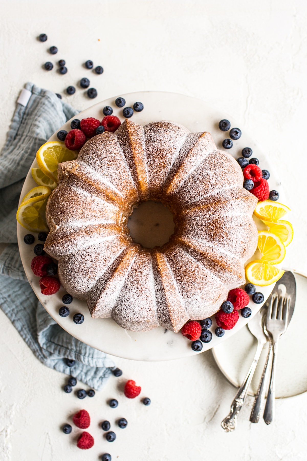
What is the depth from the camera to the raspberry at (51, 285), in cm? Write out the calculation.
Edges: (39, 284), (60, 284)
Physical size across the view ≈ 2.5 cm
Size in the image = 60 − 39 = 21 px
Focal length ≈ 750 px
Distance from the camera = focal length × physical size ÷ size in the image = 750 × 2.5 ÷ 21 = 89.3 cm
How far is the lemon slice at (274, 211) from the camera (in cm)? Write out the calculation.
Edges: (257, 203), (290, 210)
Physical size across the view ≈ 4.1 cm
Size in the image = √((290 − 257)² + (210 − 203)²) = 34 px
Distance from the camera = focal length × physical size ÷ size in the image = 750 × 4.1 ÷ 34 = 90.4 cm
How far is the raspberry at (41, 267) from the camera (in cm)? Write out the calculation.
Edges: (31, 261), (53, 261)
Physical size across the view ≈ 2.6 cm
Size in the image = 53 − 31 = 22 px
Distance from the camera = focal length × physical size ÷ size in the image = 750 × 2.6 ÷ 22 = 88.6 cm
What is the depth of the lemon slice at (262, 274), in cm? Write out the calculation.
Edges: (245, 272), (284, 272)
Physical size across the view ≈ 4.8 cm
Size in the image = 284 − 245 = 39 px
Distance from the camera = focal length × physical size ÷ size in the image = 750 × 4.8 ÷ 39 = 92.3 cm
